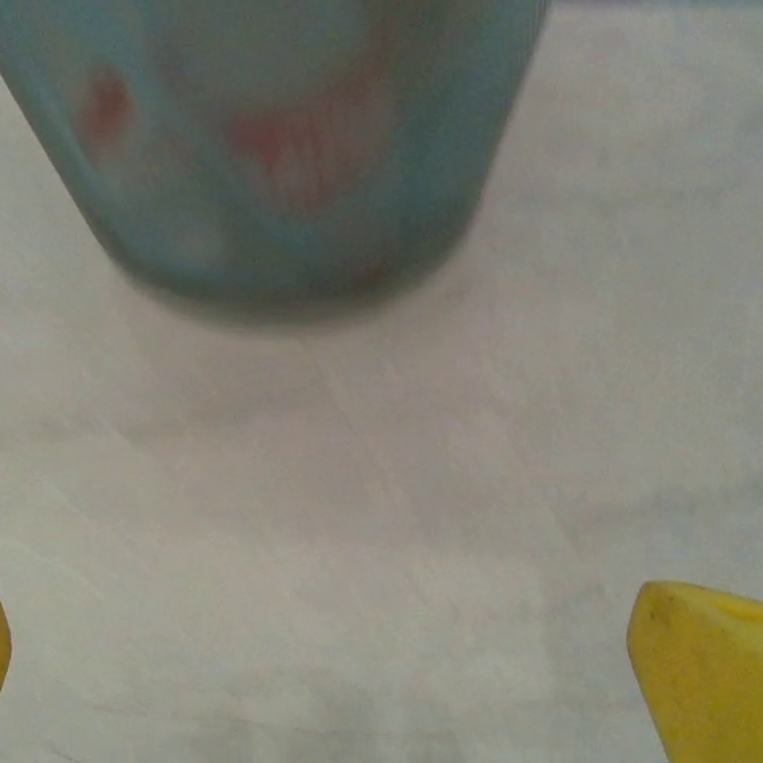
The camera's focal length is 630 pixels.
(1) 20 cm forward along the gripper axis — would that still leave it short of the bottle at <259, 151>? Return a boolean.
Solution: false
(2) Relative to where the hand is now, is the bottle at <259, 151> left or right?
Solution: left
